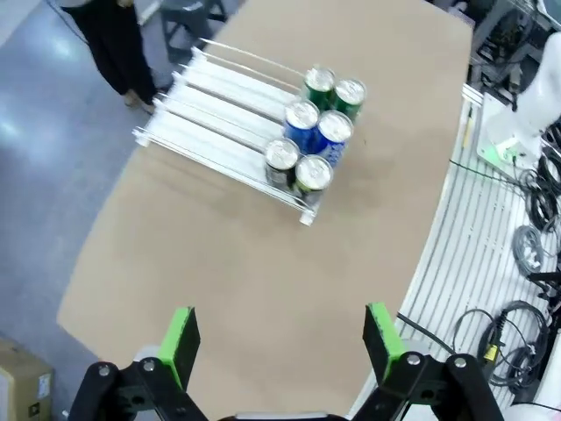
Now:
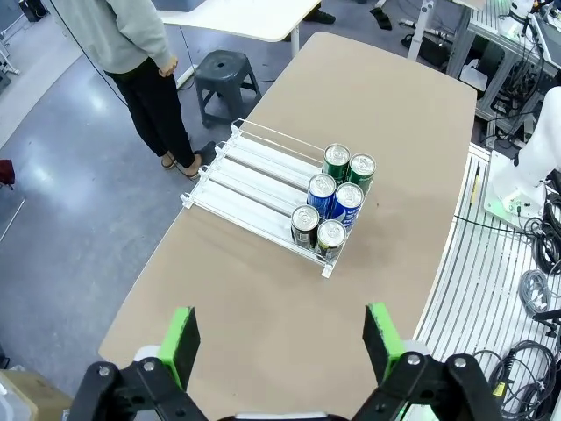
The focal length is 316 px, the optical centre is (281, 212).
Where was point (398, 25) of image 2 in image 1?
out of view
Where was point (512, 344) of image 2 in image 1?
[504, 303]
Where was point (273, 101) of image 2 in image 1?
[243, 21]
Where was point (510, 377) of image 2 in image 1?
[501, 339]
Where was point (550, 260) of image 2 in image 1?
[544, 217]
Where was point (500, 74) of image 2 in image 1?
[490, 20]
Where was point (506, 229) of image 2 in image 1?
[499, 178]
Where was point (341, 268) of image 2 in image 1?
[324, 214]
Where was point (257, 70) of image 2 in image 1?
[226, 2]
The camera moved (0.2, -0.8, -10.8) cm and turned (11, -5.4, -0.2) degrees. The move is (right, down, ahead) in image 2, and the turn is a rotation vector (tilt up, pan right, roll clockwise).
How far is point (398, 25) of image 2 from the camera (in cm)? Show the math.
In image 1: out of view, so can't triangulate
Depth by eye ≈ 234.4 cm
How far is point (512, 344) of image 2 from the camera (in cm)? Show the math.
In image 1: (504, 303)
Lens distortion: too large to triangulate
Depth by eye ≈ 66.4 cm
